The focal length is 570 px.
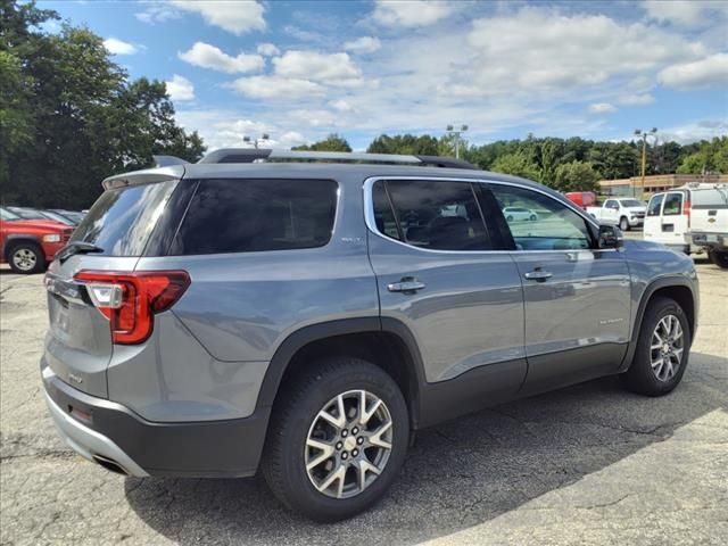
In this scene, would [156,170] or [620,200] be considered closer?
[156,170]

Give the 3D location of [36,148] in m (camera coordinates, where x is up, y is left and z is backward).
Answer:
(7.63, 20.02, -34.91)

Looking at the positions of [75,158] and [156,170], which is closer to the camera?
[156,170]

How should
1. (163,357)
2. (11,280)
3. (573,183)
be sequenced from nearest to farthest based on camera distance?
(163,357) < (11,280) < (573,183)

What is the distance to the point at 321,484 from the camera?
277 cm

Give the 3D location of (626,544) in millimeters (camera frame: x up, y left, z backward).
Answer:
(-1258, -1216, -2645)

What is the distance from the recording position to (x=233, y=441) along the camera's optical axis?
99.8 inches

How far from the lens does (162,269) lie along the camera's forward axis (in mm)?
2430

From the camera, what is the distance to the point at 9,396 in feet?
16.0

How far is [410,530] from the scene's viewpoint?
2795 millimetres

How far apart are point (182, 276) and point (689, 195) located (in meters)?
14.3

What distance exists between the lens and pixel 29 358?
6.00 metres

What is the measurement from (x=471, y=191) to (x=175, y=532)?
8.32 ft

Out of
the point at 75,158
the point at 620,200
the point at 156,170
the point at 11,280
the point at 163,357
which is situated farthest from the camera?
the point at 75,158

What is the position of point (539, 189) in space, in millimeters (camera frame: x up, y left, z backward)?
(584, -1228, -3984)

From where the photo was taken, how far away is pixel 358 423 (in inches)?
113

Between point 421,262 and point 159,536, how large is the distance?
6.27 feet

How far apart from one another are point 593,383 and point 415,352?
2638 millimetres

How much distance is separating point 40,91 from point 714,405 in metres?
40.5

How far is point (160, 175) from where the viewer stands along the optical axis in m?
2.78

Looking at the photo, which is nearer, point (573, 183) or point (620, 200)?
point (620, 200)

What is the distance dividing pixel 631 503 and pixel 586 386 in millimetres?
1972

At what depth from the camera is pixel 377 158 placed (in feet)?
11.4
